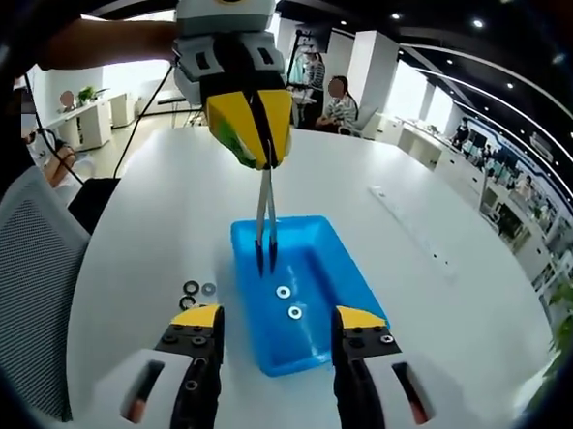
Using depth, how far is the spot at (158, 200) from the spot at (451, 264) (metres)?
0.579 metres.
Measured from the camera, is the spot at (201, 159) farther than the spot at (313, 161)?
Nope.
The spot at (177, 324) or the spot at (344, 71): which one is farther away from the camera?
The spot at (344, 71).
In this picture, how far from the camera is the spot at (158, 200) (metres)?
0.307 metres.
What depth does the camera see the spot at (451, 264) at (metres)?
0.311 metres.
Does the gap between the lens and the spot at (432, 206) exceed 0.4 metres?
Yep.
need distance the spot at (201, 159) to the spot at (344, 71)
In metres, please.
4.423 metres.
